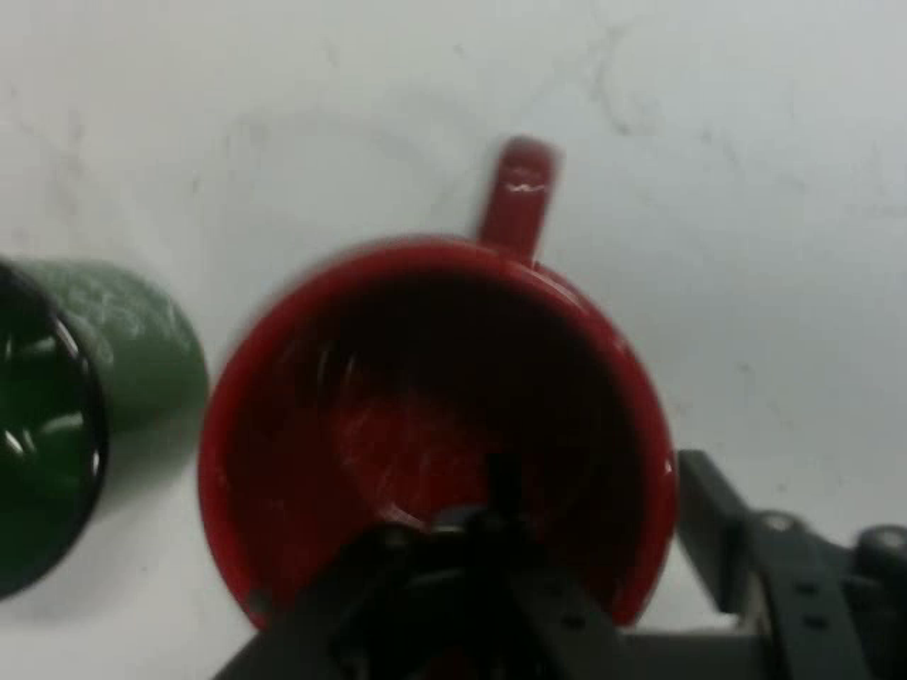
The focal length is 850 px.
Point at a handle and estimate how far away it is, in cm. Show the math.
Location: (527, 163)
Opposite edges: (492, 188), (548, 204)
Apparent size = √((548 − 492)² + (204 − 188)²) = 58 px
Physical size ≈ 1.8 cm
Distance = focal length × physical size / apparent size = 850 × 1.8 / 58 = 26.4 cm
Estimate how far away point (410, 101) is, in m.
0.261
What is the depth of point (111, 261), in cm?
27.6
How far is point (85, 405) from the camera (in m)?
0.199
